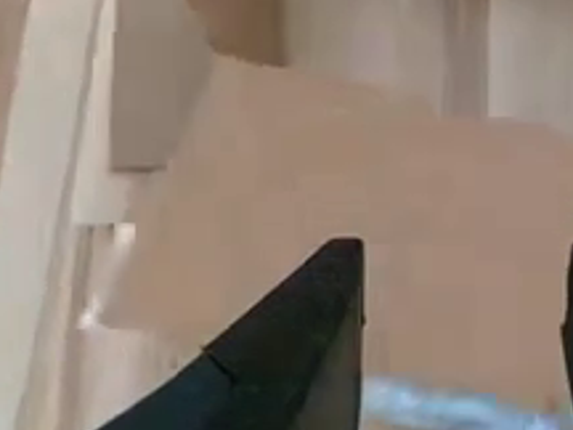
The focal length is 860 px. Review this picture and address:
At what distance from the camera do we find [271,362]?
74 millimetres

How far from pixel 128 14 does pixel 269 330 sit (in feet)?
1.46

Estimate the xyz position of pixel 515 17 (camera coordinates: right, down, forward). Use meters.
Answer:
(0.126, -0.108, 0.452)

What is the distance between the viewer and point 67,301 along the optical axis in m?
0.47

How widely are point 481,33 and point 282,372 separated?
412mm

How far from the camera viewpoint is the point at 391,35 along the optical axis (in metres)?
0.46

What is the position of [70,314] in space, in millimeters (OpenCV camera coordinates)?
(-110, 50, 468)

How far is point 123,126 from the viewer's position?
0.48 metres

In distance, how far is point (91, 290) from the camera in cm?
46.8

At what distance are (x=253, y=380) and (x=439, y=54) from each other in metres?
0.41

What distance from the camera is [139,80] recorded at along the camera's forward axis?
487 mm

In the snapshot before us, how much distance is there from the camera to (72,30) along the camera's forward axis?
0.50 m

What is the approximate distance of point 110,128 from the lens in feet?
1.59

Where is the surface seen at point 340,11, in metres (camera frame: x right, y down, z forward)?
(0.031, -0.114, 0.472)

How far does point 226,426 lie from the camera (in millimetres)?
64
